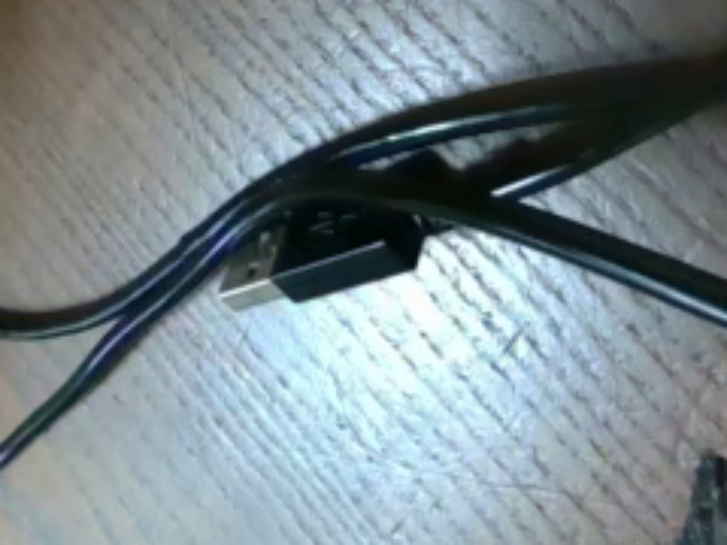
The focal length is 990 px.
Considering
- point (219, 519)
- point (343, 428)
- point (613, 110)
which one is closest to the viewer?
point (613, 110)

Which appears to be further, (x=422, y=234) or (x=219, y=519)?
(x=219, y=519)

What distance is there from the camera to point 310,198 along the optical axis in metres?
0.15

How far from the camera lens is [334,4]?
0.466 ft

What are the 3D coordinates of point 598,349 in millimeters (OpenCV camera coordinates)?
(30, 10, 140)

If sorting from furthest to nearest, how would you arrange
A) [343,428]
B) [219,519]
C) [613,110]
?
[219,519] → [343,428] → [613,110]

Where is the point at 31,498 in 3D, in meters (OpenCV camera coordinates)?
(-0.076, 0.052, 0.219)

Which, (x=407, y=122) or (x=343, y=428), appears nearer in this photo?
(x=407, y=122)

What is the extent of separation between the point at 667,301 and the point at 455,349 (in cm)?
3.2

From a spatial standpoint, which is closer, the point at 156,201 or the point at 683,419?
the point at 683,419

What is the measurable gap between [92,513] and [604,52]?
143mm

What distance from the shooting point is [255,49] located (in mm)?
151

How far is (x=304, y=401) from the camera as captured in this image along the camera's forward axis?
0.17 meters

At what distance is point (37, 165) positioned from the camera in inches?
7.23

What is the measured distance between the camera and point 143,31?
0.527 ft

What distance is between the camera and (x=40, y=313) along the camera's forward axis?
19.6 centimetres

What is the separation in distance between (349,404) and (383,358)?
0.01m

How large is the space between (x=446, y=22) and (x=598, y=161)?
0.088 ft

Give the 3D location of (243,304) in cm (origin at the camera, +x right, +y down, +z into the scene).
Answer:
(-2.1, 0.5, 16.6)

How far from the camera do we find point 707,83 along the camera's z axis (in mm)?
122

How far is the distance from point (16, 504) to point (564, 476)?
134mm

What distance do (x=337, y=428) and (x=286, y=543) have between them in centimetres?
2.9

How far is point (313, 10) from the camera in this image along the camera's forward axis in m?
0.14
